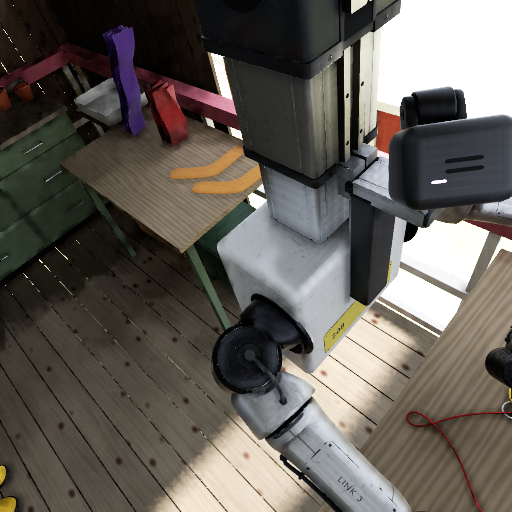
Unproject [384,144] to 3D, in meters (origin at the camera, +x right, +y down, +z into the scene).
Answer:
(1.144, -0.993, 3.517)

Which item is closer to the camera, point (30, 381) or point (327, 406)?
point (327, 406)

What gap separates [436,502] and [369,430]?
3.033 ft

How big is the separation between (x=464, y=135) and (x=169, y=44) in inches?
84.43

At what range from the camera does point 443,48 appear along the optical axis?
11.341 ft

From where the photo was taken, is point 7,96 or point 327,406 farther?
point 7,96

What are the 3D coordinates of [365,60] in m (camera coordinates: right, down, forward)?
(0.115, -0.205, 0.414)

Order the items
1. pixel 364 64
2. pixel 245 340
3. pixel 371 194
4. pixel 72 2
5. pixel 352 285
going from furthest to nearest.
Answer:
pixel 72 2, pixel 352 285, pixel 245 340, pixel 371 194, pixel 364 64

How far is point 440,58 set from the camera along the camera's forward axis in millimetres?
3364

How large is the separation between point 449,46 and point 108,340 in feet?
11.969

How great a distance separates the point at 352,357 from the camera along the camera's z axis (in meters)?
2.013

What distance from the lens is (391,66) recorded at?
3.426 m

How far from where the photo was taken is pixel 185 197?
1760 millimetres

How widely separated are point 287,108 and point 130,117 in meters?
1.897

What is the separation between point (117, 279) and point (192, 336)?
742mm

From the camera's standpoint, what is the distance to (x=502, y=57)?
3.206 meters

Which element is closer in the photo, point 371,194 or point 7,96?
point 371,194

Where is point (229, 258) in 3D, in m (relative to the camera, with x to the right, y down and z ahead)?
(-0.041, 0.004, 0.617)

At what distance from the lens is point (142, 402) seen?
206.5 centimetres

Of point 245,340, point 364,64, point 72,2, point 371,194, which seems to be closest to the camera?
point 364,64

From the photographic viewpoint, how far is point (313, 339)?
25.73 inches

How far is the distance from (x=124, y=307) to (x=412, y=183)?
7.837 feet

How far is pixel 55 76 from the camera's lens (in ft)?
9.903
